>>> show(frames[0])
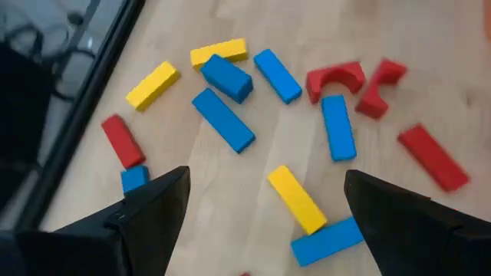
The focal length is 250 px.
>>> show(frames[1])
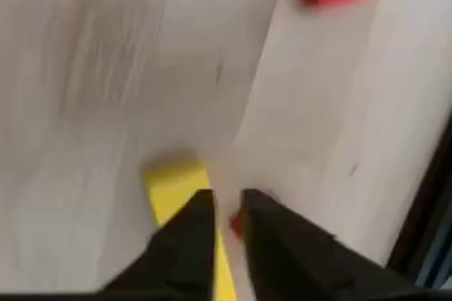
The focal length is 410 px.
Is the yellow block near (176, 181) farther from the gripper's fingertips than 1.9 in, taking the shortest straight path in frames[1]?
Yes.
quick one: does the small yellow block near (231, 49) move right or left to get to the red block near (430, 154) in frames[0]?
right
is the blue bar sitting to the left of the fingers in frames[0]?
Yes.
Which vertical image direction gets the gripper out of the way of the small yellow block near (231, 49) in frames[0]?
down
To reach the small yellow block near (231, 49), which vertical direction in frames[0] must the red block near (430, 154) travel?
up
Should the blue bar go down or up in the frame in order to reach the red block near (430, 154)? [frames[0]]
down
